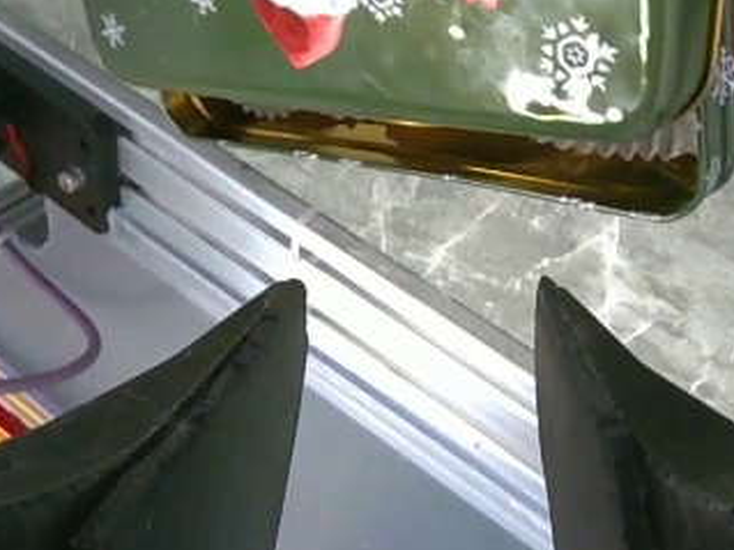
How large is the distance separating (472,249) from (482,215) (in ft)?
0.05

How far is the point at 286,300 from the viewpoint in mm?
136

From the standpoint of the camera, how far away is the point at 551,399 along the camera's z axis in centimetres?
12.4

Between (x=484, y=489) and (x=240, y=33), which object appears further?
(x=484, y=489)

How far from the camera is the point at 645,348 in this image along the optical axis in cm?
27.8

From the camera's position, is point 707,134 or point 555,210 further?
point 555,210

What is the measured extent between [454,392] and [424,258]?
6.0 cm

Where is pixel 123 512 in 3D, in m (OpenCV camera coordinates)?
(-0.019, 0.018, 0.073)

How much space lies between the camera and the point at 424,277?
327mm

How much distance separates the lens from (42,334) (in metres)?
0.59

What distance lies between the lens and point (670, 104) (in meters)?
0.15

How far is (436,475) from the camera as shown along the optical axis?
1.272 ft

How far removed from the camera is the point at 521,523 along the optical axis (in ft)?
1.21

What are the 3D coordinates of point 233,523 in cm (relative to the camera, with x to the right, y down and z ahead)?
(-1.5, 2.8, 10.7)

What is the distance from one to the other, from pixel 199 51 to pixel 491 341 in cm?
15.4

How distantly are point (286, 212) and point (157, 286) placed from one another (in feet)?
0.41

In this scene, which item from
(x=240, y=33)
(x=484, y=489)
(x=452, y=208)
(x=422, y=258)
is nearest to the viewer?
(x=240, y=33)

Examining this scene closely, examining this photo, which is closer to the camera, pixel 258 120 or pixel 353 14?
pixel 353 14

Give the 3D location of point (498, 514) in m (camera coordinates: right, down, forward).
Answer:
(0.054, 0.097, 0.374)

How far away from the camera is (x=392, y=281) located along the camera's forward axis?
1.116 ft

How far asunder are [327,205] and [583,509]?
254 mm

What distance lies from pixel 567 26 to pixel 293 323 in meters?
0.07

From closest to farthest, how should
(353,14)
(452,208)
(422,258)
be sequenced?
(353,14) < (452,208) < (422,258)
